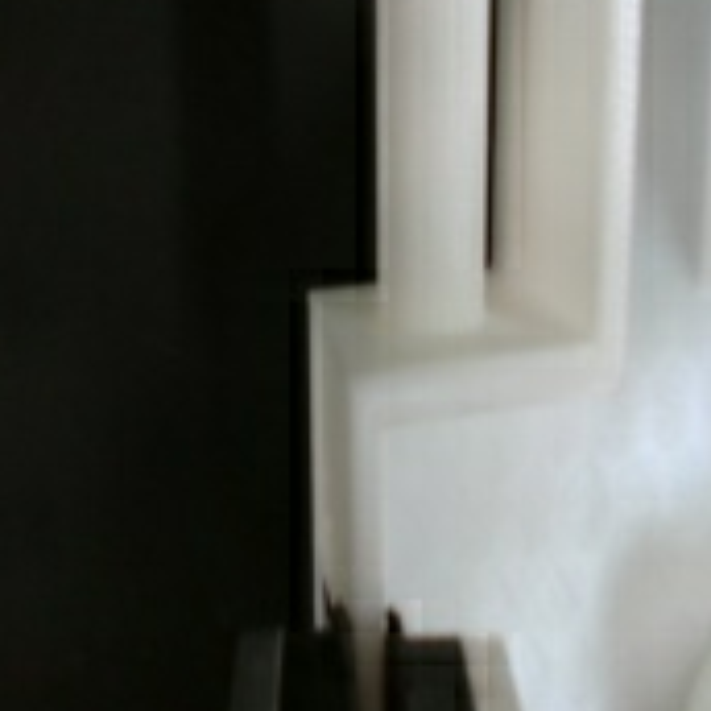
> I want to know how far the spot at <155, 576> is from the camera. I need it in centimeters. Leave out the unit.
12.5
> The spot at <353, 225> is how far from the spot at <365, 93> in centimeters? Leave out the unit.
1.4
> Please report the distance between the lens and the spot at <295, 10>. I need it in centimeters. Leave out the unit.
11.8
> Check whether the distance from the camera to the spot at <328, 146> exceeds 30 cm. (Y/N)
N.
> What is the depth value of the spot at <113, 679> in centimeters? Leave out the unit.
12.6
